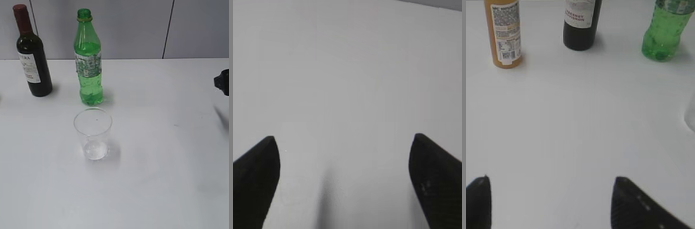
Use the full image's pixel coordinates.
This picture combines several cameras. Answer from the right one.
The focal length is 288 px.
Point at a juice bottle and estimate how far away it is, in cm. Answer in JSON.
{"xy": [503, 28], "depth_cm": 44.3}
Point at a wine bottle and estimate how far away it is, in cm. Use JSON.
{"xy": [581, 19], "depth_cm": 48.9}
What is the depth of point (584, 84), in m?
0.49
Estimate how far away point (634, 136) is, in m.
0.42
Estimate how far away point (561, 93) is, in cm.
47.2
